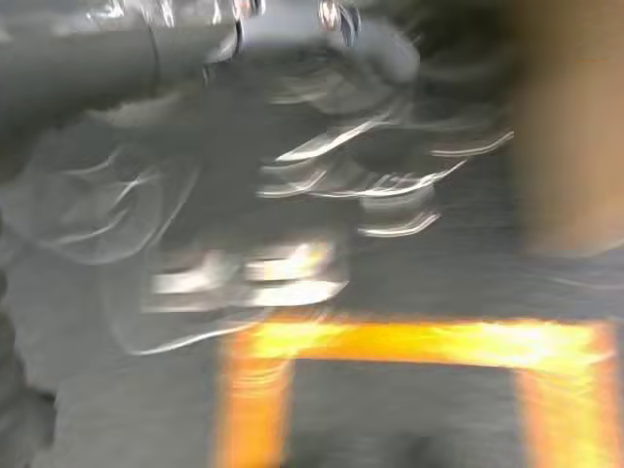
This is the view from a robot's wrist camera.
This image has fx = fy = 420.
Input: How long would a straight line from point (x=436, y=295) to point (x=360, y=394) be? I need it in meters. Tell me briefly.
Output: ~0.195 m
Input: Need depth of point (x=224, y=178) from the camera. I need it in meters. Tell me briefly.
Output: I'd say 0.784 m.
Input: Along the viewing direction, how far away is point (x=38, y=279)? I need it in meters. Tell me briefly.
Output: Close to 0.822 m.
Input: Checking: how far is point (x=29, y=299) from my camera right now? I need it in meters. Tell me briefly.
Output: Around 0.819 m.
Input: What distance separates point (x=38, y=279) from point (x=152, y=407)? I need it in meters. Tell me briefly.
Output: About 0.352 m.
